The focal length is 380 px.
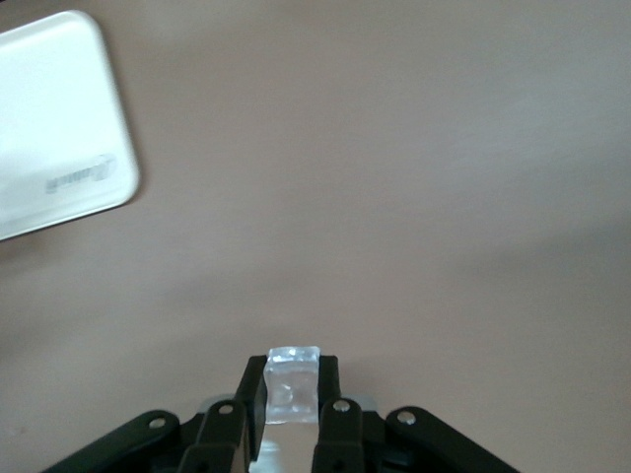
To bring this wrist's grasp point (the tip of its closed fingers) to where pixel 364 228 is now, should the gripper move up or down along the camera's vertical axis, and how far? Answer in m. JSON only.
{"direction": "up", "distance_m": 0.070}

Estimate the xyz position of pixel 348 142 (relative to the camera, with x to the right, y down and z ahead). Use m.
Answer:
(0.033, -0.101, 0.404)

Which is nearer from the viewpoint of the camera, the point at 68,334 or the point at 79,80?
the point at 79,80

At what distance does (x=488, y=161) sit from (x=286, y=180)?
0.692ft

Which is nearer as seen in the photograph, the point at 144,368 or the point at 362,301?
the point at 362,301

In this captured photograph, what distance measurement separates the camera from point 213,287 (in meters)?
0.43

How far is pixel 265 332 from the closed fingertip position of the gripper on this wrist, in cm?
27.5

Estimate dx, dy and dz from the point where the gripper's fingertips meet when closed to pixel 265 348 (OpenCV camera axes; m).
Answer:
(-0.048, 0.065, 0.268)

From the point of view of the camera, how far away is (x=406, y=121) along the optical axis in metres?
0.40

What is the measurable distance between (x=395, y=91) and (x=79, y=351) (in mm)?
477

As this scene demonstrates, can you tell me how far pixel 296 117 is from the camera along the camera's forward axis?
0.41 metres

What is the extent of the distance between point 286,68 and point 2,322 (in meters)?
0.47

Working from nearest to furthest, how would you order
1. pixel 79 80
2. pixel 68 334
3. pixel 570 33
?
pixel 570 33, pixel 79 80, pixel 68 334

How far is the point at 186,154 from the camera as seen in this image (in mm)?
427

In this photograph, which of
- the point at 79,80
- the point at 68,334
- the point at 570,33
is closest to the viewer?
the point at 570,33

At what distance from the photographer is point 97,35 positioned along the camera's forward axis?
0.43 m

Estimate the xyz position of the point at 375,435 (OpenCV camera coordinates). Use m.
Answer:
(0.017, 0.057, 0.109)

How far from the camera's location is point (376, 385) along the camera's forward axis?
42.0 cm

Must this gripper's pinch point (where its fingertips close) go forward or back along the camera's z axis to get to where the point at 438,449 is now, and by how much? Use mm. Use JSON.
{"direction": "back", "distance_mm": 69}

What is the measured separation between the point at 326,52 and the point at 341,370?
34.3 centimetres

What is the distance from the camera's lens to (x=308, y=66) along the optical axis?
0.40 meters

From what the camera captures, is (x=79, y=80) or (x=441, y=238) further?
(x=79, y=80)

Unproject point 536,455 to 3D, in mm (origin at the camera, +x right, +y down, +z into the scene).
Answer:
(234, 233, 404)

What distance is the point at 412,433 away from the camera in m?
0.10

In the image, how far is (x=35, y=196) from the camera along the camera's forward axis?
449 mm

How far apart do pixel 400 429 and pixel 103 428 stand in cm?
49.6

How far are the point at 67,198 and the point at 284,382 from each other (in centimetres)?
42.4
